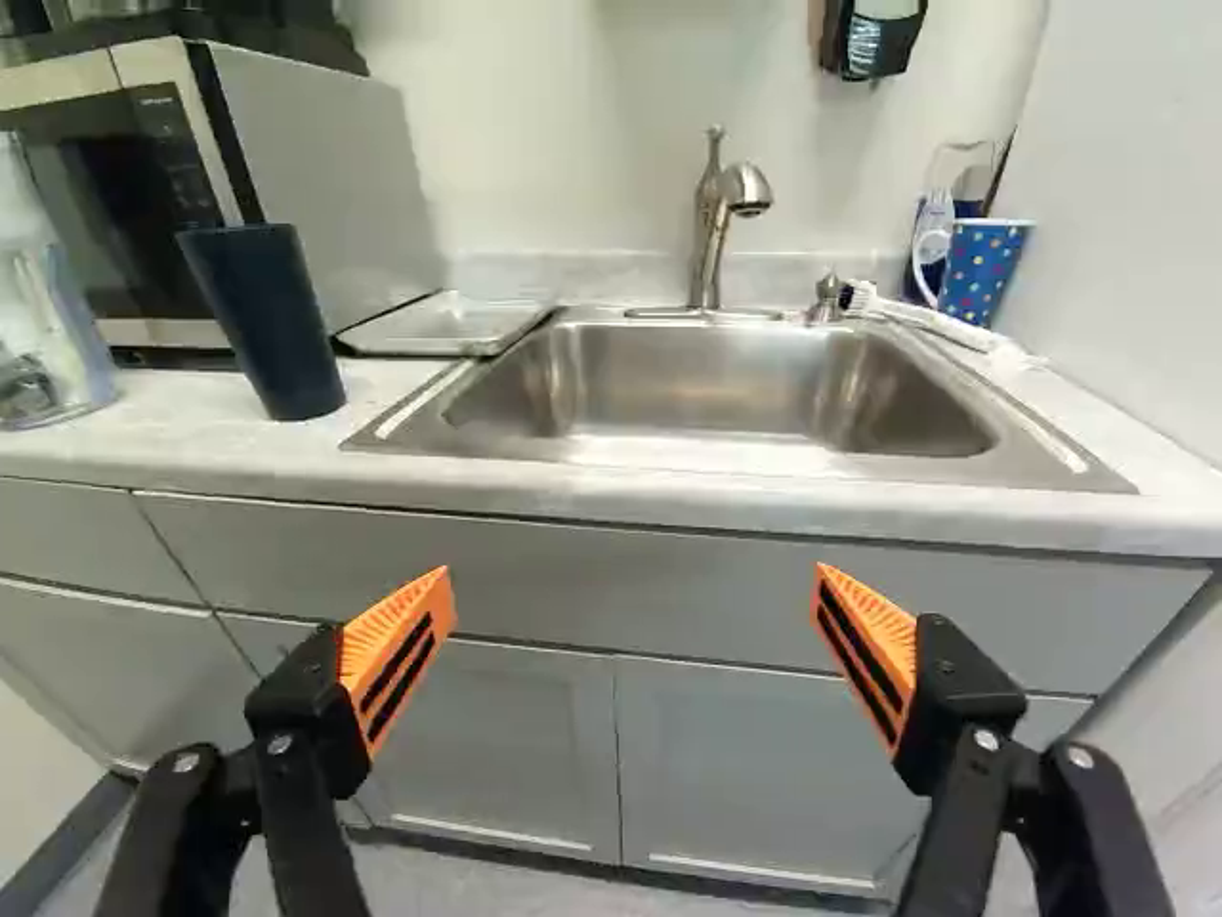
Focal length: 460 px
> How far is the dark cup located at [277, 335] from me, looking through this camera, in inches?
The dark cup located at [277, 335] sits about 15.8 inches away.
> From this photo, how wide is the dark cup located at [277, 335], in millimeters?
It measures about 81 millimeters.
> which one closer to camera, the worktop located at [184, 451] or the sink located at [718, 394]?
the worktop
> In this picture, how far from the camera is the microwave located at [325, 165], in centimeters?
54.8 centimeters from the camera.
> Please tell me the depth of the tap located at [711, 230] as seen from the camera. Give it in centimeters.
The tap located at [711, 230] sits about 64.8 centimeters away.
